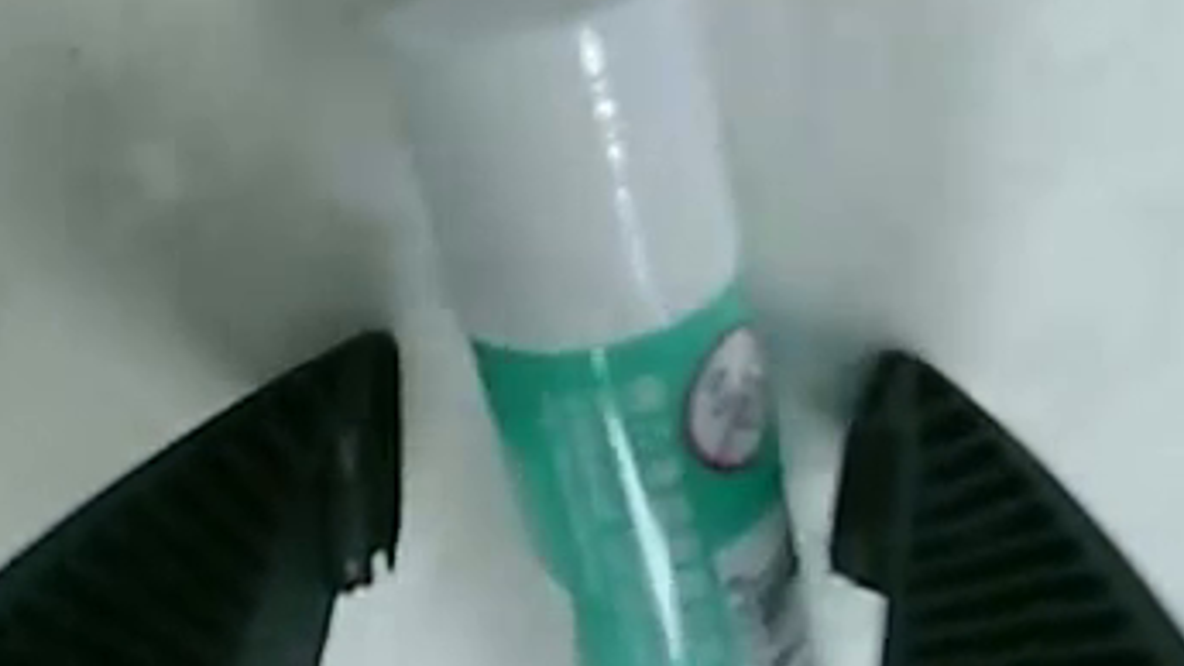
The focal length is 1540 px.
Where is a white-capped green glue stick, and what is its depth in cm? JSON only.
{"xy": [595, 252], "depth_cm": 10.5}
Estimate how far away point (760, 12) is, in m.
0.123
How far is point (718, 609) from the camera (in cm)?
11.5
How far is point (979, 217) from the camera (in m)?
0.130
